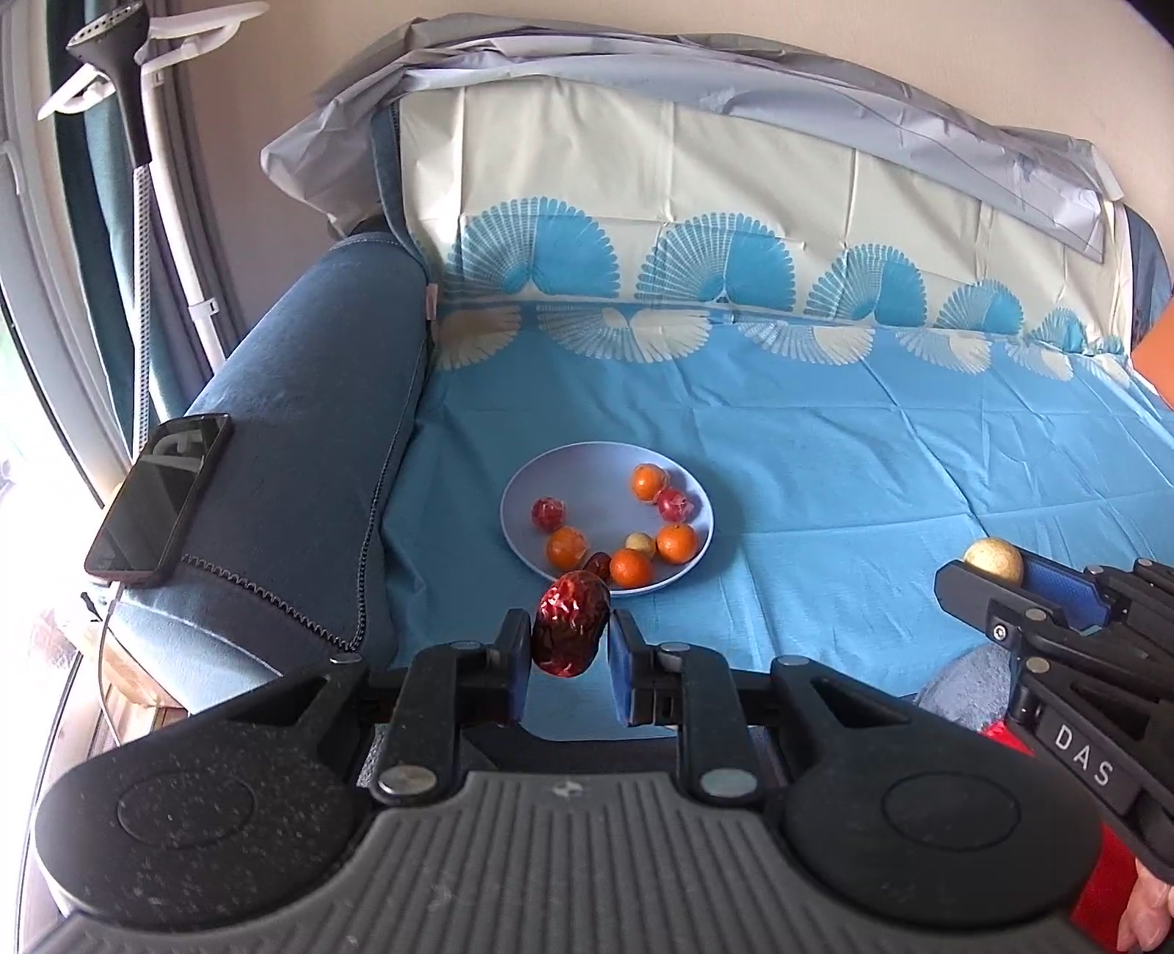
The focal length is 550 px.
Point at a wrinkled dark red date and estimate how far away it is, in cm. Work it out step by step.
Location: (577, 604)
Edges: (552, 675), (586, 571)
Size in pixels = √((586 - 552)² + (675 - 571)²) = 109 px
True size ≈ 3.1 cm
Distance from the camera = focal length × true size / size in pixels = 550 × 3.1 / 109 = 15.6 cm
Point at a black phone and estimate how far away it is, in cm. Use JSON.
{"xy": [136, 544], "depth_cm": 26.6}
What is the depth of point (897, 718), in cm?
7.0
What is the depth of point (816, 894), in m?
0.039
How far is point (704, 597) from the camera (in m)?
0.460
